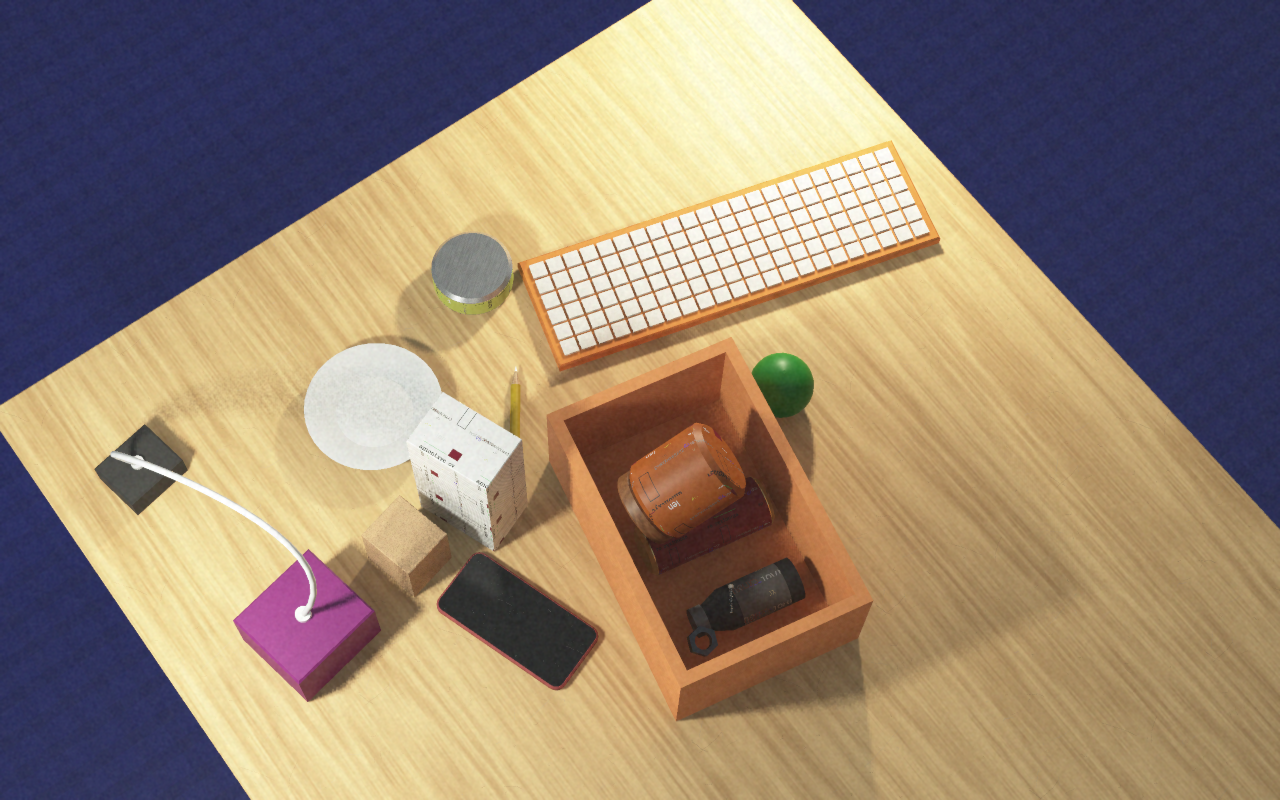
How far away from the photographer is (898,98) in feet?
10.73

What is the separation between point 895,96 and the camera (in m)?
3.27

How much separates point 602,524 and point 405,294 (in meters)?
0.39

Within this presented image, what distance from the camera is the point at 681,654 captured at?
199.6 centimetres

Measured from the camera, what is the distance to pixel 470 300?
2.11 metres

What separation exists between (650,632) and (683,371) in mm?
265

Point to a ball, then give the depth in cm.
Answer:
[784,383], 204.7 cm

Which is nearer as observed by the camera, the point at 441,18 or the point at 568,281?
the point at 568,281

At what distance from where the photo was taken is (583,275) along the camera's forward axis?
2.14 metres

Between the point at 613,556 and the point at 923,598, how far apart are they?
0.33m

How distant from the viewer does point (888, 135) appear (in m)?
2.24

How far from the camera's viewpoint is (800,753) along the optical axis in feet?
6.44

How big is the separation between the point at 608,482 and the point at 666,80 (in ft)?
1.59

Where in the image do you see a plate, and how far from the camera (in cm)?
(369, 404), 209.4 cm

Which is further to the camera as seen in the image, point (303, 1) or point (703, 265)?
point (303, 1)

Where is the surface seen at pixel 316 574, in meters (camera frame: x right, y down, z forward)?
(-0.311, 0.168, 1.954)

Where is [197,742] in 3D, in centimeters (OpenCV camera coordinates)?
(-61.6, 47.7, 283.0)

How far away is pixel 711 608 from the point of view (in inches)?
77.76

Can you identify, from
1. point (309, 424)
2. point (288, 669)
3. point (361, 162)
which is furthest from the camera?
point (361, 162)
